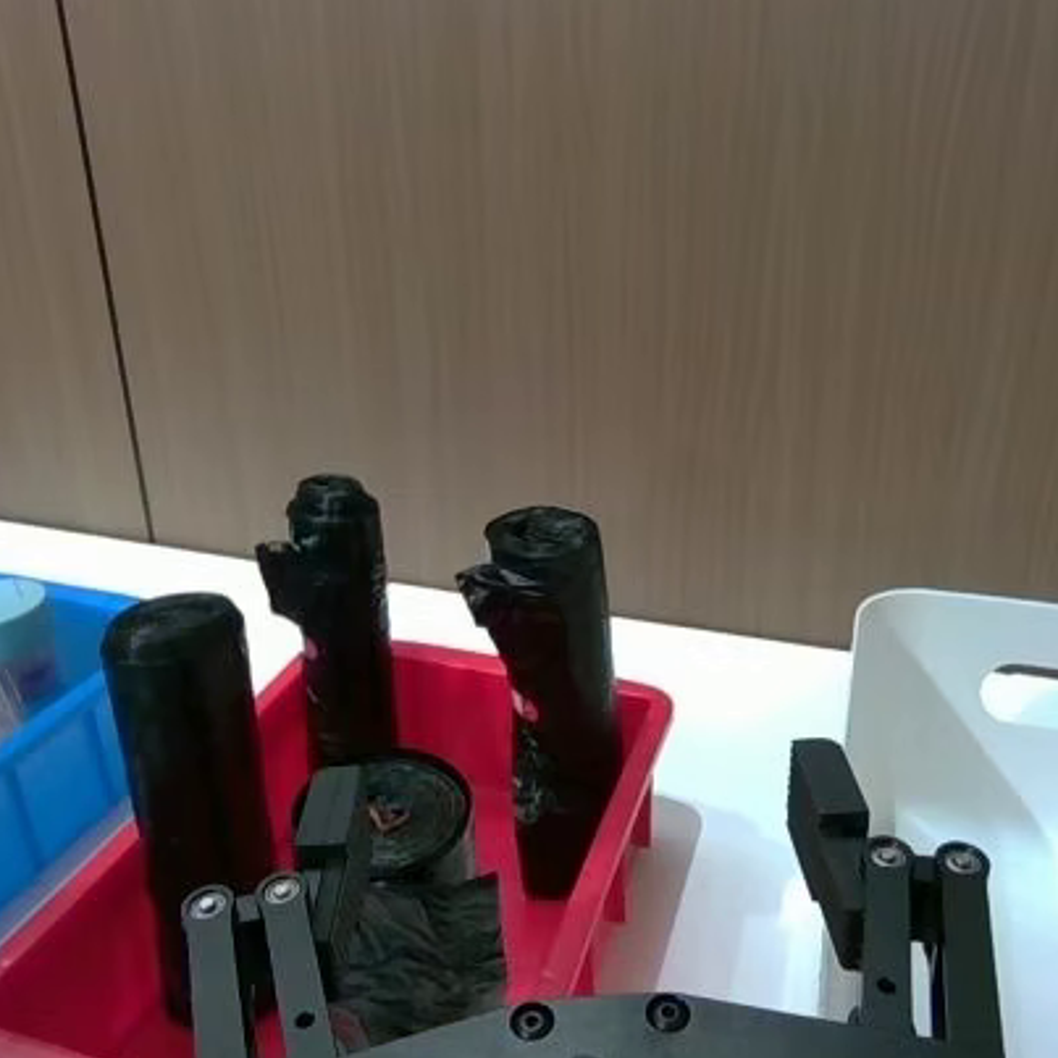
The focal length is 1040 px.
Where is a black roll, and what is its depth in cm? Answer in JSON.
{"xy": [177, 662], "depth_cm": 32.6}
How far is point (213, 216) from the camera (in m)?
0.650
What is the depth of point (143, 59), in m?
0.627
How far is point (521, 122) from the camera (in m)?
0.572
